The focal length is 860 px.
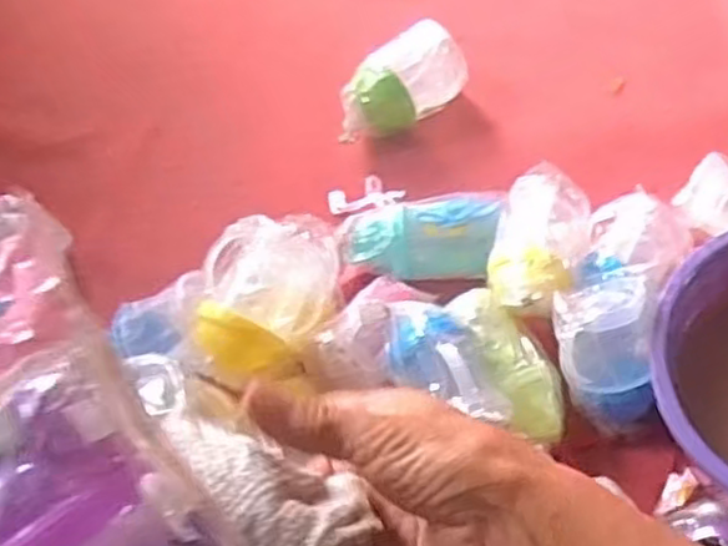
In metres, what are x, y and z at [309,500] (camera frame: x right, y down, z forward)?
(-0.020, 0.092, 0.348)

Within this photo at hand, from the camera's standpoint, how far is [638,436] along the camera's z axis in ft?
2.550

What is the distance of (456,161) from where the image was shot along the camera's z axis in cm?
100.4

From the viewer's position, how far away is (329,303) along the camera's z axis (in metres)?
0.890

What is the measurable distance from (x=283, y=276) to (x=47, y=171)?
16.93 inches

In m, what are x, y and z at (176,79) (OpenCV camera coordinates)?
(-0.222, -0.236, 1.173)

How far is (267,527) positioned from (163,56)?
0.961 meters

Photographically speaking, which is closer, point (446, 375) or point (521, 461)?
point (521, 461)

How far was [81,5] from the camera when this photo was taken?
1.233 m

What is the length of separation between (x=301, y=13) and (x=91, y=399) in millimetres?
972

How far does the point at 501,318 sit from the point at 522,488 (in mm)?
515

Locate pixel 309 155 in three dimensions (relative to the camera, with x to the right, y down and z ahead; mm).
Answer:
(-56, -138, 1093)

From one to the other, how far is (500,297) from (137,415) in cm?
55.6

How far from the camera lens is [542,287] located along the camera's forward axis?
2.551 feet

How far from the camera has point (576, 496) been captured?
29.6cm

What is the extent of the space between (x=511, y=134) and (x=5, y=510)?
0.823 metres

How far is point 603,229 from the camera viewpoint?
33.56 inches

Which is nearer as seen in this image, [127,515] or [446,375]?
[127,515]

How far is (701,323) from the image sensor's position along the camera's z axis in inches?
31.31

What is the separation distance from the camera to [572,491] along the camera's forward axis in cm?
29.8
